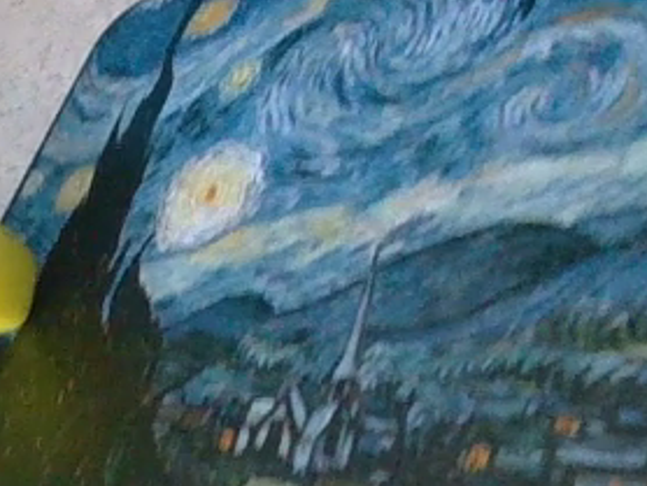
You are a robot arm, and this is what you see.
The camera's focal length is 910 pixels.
Of the surface at (434, 480) and the surface at (205, 66), which sits deeper in the scene?
the surface at (205, 66)
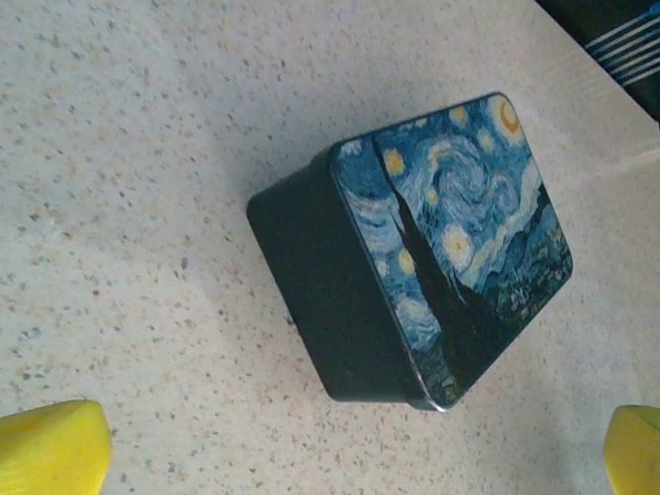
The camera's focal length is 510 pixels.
Of the surface at (119, 84) and the surface at (464, 433), which sits deeper in the scene?
the surface at (464, 433)
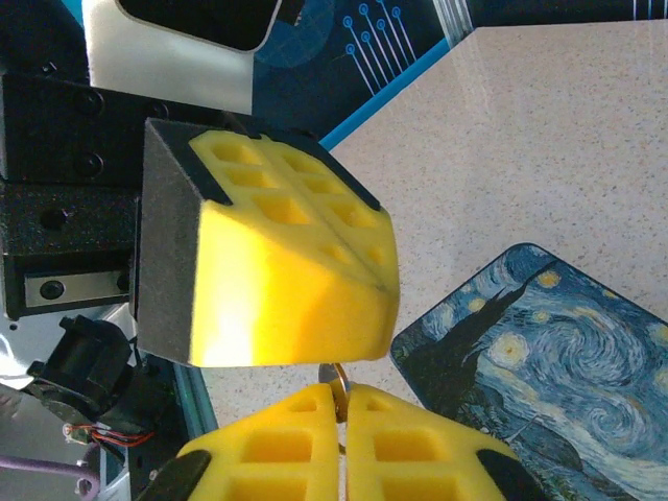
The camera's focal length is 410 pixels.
Of the surface at (496, 30) and the surface at (451, 373), which sits deeper in the scene?
the surface at (496, 30)
